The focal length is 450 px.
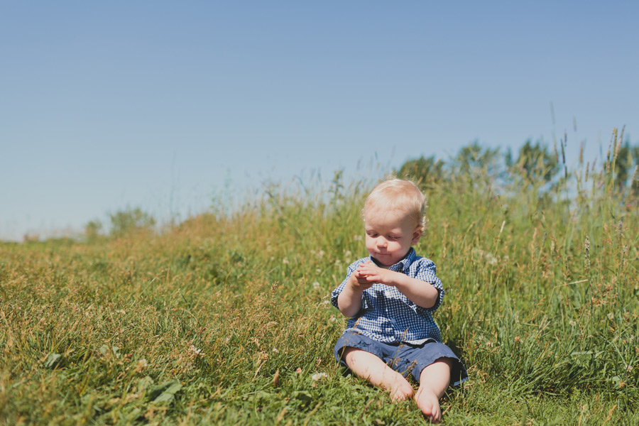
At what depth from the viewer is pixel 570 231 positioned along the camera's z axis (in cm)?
412

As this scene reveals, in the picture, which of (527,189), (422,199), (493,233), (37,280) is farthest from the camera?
(527,189)

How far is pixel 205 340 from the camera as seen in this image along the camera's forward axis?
2199 mm

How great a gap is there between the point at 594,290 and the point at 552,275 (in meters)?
0.30

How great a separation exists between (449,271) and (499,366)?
99 cm

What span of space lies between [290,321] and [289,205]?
332 cm

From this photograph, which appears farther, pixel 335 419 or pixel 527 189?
pixel 527 189

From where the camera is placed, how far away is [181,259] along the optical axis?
4680 millimetres

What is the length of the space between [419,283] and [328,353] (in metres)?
0.66

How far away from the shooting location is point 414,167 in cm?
536

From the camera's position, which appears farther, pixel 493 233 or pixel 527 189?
pixel 527 189

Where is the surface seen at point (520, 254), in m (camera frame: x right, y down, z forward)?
(1.90, 0.39, 4.22)

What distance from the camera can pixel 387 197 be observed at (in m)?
2.59

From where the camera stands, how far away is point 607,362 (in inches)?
112

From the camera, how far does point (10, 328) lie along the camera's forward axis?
2.05m

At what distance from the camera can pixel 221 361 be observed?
2.10 m

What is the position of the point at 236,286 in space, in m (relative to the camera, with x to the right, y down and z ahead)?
(-0.71, 0.62, 3.79)

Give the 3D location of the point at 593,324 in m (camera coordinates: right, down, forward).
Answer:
(1.86, 0.76, 3.03)

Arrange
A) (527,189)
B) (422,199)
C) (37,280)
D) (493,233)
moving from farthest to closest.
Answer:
(527,189) → (493,233) → (37,280) → (422,199)

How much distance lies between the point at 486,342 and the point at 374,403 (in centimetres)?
110

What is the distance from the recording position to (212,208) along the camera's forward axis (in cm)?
731

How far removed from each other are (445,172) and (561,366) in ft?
11.5

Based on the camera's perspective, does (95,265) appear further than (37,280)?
Yes
